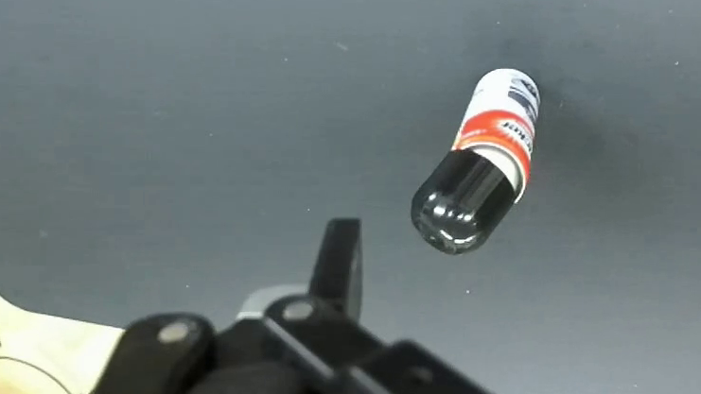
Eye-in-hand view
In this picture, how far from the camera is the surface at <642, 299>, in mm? 612 millimetres.
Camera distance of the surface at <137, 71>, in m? 0.643 metres.
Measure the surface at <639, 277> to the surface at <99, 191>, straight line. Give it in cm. 52.9 centimetres.
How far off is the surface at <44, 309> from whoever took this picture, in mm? 839 millimetres.
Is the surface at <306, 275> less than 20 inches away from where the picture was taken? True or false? False.
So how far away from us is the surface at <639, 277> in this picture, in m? 0.602 metres.
